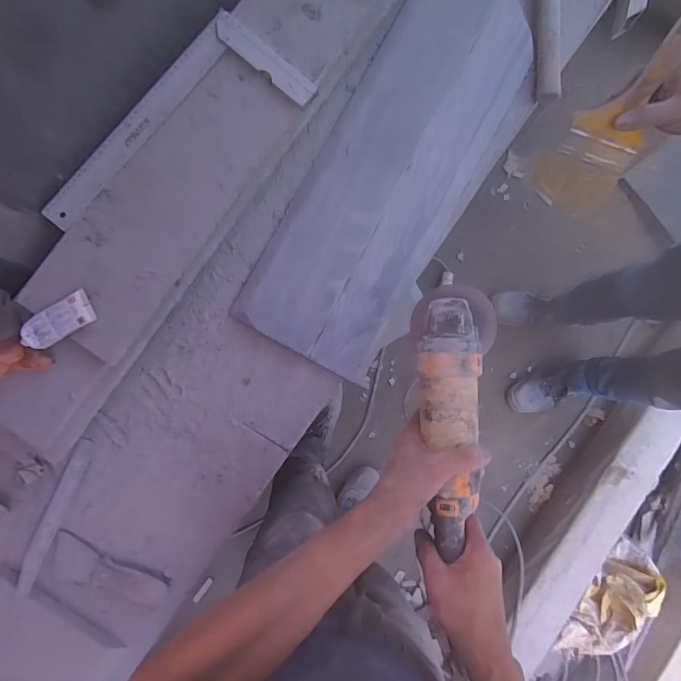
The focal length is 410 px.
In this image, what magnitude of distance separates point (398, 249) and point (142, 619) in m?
0.639

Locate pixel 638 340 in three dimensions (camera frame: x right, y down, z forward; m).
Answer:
(0.969, 0.001, 1.341)

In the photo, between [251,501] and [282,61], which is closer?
[282,61]

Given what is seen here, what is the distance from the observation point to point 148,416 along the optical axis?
1.973 feet

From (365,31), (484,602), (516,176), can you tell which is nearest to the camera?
(484,602)

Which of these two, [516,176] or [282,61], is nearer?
[282,61]

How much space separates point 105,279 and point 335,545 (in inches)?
16.71

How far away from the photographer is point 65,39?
42.7 centimetres

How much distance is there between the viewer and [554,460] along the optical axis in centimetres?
134.4

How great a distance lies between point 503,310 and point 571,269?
1.161ft

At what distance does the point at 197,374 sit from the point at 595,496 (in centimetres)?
114.1

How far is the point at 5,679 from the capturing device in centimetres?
57.6

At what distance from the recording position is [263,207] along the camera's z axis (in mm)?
596

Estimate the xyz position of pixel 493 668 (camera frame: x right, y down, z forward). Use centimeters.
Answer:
(13.8, 29.6, 37.2)

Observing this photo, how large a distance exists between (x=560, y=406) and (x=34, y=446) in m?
1.388

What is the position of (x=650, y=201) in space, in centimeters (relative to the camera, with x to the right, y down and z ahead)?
(101.3, -45.2, 134.7)

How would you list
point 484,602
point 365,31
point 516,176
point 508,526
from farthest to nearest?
point 516,176 → point 508,526 → point 365,31 → point 484,602

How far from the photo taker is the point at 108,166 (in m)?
0.532

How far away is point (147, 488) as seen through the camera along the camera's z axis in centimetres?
59.9

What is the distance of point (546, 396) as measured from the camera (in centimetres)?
128.1

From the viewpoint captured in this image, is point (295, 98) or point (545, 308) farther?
point (545, 308)

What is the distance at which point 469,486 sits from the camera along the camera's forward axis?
44.5 centimetres

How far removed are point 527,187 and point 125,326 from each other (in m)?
1.366
